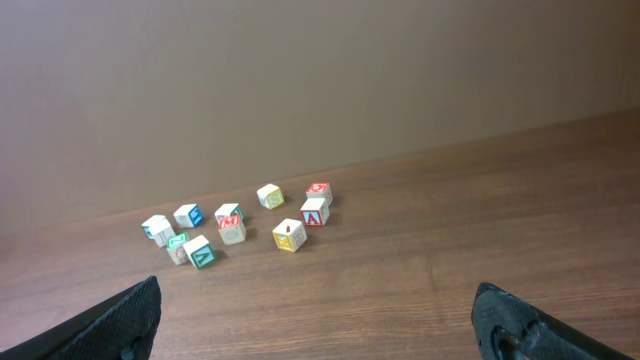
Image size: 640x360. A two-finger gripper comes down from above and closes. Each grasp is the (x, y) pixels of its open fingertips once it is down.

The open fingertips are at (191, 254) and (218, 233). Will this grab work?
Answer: No

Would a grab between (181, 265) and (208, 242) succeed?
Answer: Yes

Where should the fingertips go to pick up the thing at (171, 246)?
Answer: [[167, 262], [220, 249]]

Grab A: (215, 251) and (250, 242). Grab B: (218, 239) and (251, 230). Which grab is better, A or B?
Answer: B

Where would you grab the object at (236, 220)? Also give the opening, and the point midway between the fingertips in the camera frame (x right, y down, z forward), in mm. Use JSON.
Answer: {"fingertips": [[217, 239], [252, 229]], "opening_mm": 55, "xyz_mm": [-124, 83, 490]}

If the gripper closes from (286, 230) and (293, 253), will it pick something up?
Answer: Yes

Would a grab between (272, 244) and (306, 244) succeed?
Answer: Yes

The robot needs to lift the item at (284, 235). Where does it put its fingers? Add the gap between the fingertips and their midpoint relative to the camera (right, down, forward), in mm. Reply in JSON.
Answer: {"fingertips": [[266, 248], [315, 229]], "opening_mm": 72, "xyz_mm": [-35, 82, 444]}

